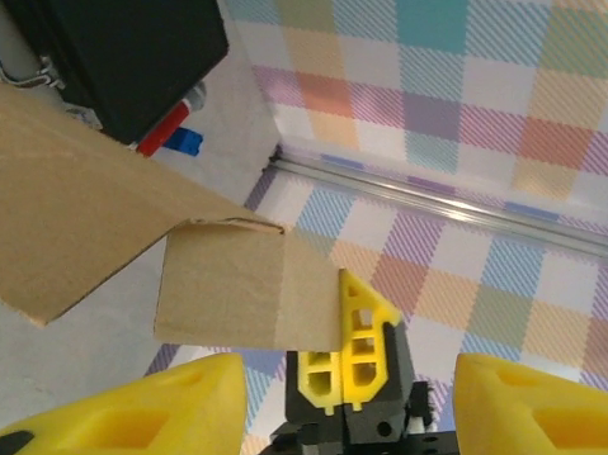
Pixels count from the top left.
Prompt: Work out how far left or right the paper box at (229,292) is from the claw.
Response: 3.4 centimetres left

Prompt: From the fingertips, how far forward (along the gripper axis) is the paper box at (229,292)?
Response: 4.7 centimetres

